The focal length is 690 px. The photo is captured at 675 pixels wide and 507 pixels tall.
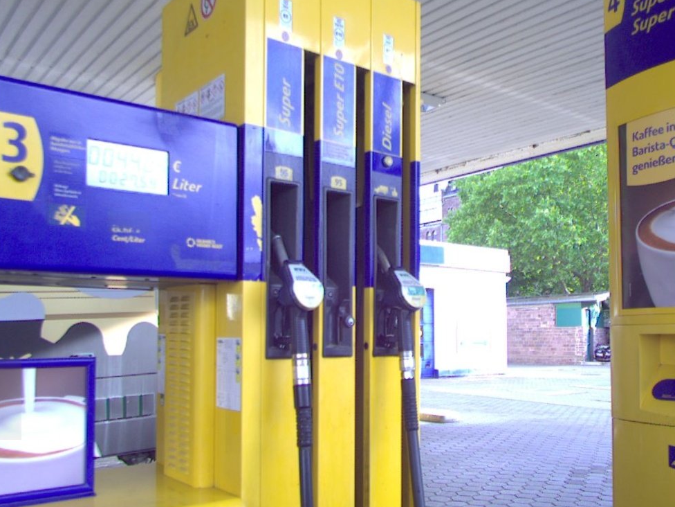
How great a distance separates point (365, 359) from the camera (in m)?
10.5

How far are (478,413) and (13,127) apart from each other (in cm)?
1176

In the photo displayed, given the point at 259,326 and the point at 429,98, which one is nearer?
the point at 429,98

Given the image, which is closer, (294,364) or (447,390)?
(447,390)

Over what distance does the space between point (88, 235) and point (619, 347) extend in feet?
10.6

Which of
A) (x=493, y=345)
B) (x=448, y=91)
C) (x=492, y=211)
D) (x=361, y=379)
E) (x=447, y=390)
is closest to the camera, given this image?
(x=448, y=91)

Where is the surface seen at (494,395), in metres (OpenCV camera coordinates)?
(3.87, 3.35, 16.52)

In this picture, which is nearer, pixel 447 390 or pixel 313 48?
pixel 313 48

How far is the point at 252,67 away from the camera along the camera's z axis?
65.5 inches

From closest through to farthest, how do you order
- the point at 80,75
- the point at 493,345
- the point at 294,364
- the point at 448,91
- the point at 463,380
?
the point at 80,75
the point at 448,91
the point at 294,364
the point at 463,380
the point at 493,345

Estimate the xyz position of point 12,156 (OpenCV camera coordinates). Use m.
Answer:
(-0.62, -0.18, 1.36)

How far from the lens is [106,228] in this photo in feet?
4.80

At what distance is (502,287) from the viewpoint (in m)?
25.3

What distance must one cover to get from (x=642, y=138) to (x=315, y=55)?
2.73 meters

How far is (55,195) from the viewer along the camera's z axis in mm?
1419

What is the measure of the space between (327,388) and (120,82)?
9.57 m

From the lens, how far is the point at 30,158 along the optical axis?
1.38 meters

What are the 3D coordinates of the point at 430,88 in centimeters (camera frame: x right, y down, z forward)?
(24, -41, 180)

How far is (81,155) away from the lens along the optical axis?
1273 mm

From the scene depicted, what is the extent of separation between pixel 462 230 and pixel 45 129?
131ft

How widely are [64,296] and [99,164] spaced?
12.5 ft

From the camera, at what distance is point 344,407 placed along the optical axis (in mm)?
10293

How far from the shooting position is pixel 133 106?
1324 mm
